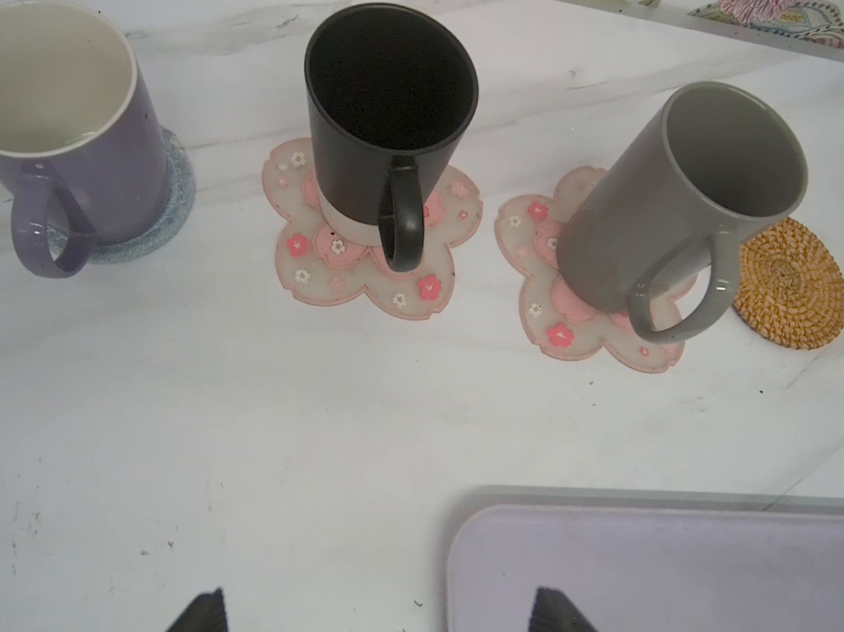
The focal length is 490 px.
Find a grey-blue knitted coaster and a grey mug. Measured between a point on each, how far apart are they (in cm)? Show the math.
Grey-blue knitted coaster: at (150, 241), depth: about 30.4 cm
Grey mug: at (674, 232), depth: about 25.4 cm
Offset in the image plane: about 29.8 cm
Depth offset = 30.4 - 25.4 = 5.0 cm
Total distance = sqrt(offset in the image plane^2 + depth offset^2) = sqrt(29.8^2 + 5.0^2) = 30.2 cm
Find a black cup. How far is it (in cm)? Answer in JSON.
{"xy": [390, 70], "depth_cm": 27.8}
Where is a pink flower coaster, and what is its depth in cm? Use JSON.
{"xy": [328, 268], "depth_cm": 31.7}
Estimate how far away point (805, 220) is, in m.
0.391
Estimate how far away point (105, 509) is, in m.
0.257
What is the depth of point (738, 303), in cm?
34.9
